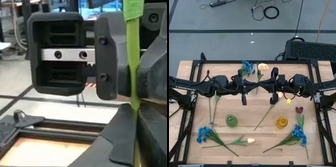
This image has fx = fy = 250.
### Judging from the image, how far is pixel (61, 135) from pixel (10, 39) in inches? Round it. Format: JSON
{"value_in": 172}

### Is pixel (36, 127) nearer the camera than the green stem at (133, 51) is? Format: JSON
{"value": false}

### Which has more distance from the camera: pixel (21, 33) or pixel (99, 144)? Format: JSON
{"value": "pixel (21, 33)"}

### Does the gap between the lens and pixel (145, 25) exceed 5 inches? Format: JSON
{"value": true}

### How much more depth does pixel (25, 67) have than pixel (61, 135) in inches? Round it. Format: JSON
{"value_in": 126}

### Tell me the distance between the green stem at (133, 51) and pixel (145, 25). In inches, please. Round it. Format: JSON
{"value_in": 3}

